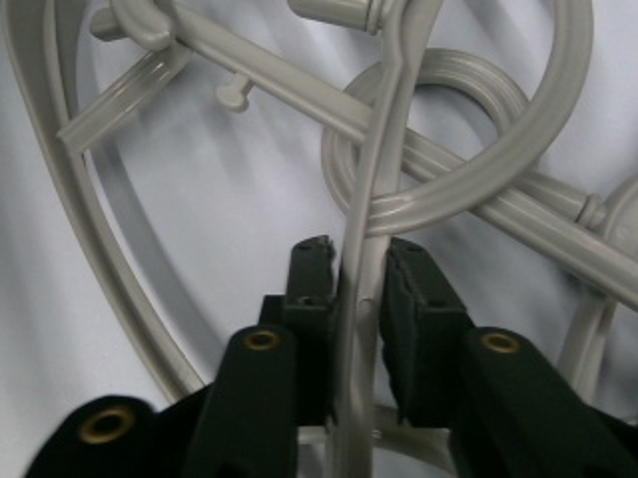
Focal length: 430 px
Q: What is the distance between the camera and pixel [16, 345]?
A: 13.7 cm
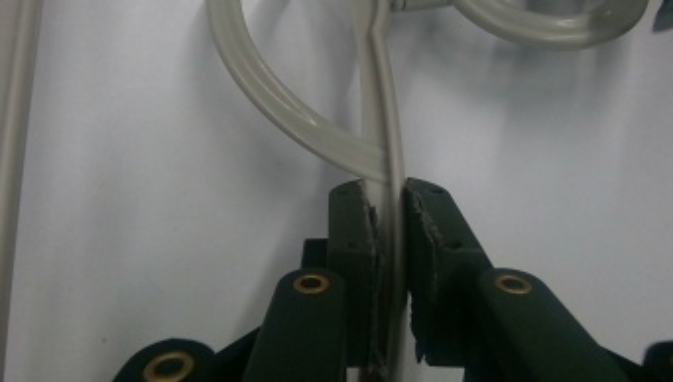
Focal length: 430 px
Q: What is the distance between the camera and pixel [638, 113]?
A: 14.5 cm
